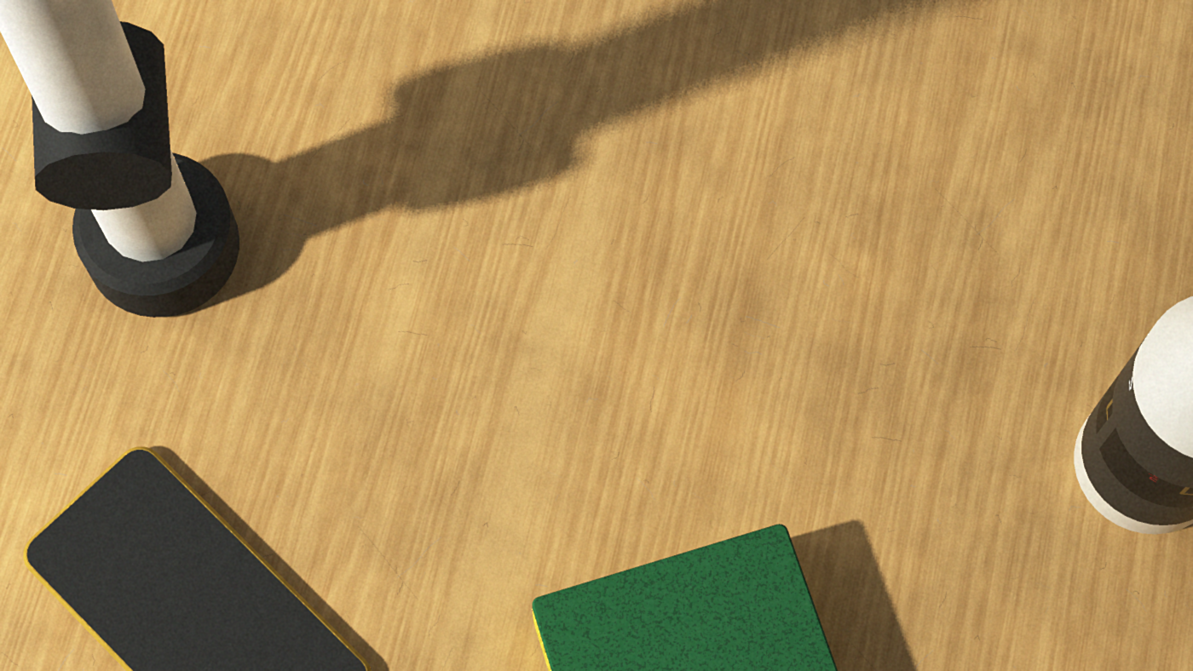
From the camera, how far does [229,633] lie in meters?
0.901

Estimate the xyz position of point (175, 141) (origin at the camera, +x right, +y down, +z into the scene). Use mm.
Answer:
(-198, -91, 991)

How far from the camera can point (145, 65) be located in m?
0.834

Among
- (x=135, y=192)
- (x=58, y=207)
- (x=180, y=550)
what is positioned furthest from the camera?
(x=58, y=207)

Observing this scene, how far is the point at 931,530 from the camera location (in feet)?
3.042

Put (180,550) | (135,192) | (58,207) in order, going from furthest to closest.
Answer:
(58,207)
(180,550)
(135,192)

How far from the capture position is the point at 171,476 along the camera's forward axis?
925mm

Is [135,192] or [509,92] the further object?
[509,92]

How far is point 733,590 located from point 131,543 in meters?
0.262

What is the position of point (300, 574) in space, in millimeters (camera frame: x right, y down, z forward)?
(-129, 104, 918)

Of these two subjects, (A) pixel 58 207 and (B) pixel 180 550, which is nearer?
(B) pixel 180 550

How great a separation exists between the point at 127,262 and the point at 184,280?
2.7 centimetres

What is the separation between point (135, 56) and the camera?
830mm

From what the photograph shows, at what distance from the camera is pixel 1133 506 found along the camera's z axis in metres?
0.900

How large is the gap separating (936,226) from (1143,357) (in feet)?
0.568

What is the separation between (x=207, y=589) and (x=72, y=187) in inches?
7.40

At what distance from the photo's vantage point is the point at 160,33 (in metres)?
1.011

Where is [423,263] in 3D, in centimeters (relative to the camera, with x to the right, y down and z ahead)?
(-8.0, -3.3, 97.0)

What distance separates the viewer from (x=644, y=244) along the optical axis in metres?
0.974

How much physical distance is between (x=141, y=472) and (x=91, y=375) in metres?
0.056

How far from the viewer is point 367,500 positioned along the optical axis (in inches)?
36.62

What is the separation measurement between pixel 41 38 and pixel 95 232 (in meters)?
0.207
